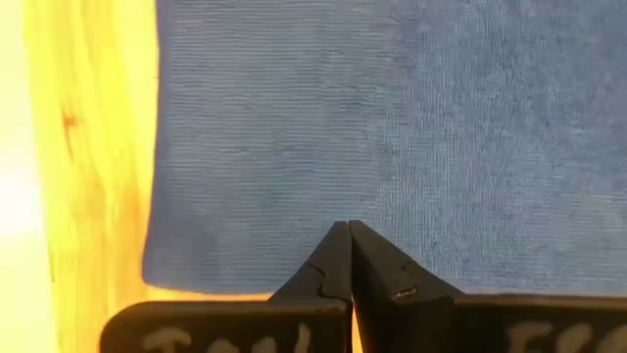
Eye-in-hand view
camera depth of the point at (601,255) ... 0.128 meters
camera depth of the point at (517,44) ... 0.132 meters
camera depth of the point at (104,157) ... 0.127 meters
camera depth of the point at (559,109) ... 0.131 meters
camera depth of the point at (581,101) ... 0.132 meters
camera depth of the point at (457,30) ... 0.132 meters
